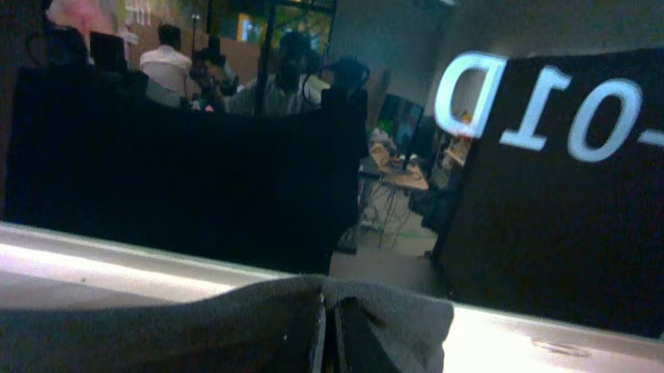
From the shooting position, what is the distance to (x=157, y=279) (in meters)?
0.407

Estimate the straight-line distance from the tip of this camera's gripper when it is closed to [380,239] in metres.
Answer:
0.344

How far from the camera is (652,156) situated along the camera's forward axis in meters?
0.381

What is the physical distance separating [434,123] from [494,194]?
0.379ft

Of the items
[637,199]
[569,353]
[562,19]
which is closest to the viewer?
[562,19]

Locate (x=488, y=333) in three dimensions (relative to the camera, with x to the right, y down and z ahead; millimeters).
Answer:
(200, 185, 420)

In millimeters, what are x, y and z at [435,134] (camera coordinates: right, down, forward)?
(123, -60, 389)

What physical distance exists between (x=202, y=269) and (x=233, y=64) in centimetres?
25.4

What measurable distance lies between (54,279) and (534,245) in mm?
595

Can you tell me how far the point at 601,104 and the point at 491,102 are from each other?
11.8 centimetres

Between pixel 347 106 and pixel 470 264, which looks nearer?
pixel 347 106

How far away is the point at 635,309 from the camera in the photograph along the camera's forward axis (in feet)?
1.460

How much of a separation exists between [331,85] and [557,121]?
10.13 inches

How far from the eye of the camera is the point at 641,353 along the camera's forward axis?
0.441 metres

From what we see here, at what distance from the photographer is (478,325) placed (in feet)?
1.392

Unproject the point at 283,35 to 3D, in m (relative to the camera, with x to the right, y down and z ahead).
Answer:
(-0.049, -0.164, 0.366)

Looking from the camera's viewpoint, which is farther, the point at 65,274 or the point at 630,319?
the point at 630,319

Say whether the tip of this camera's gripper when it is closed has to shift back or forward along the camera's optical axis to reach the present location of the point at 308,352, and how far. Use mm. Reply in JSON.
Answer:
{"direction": "back", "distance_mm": 35}

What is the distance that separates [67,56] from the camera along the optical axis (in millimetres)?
378

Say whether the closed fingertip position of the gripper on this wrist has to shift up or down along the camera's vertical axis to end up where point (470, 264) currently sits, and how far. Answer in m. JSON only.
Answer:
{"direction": "down", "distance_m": 0.068}

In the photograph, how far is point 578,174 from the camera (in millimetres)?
392

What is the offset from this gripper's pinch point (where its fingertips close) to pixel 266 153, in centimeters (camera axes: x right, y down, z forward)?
(-7.5, -7.3, 30.7)

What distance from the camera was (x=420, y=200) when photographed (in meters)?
0.414

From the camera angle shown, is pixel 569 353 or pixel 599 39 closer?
pixel 599 39

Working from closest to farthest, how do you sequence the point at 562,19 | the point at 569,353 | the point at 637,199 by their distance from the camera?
the point at 562,19 → the point at 637,199 → the point at 569,353

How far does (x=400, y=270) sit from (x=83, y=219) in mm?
419

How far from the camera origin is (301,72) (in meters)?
0.376
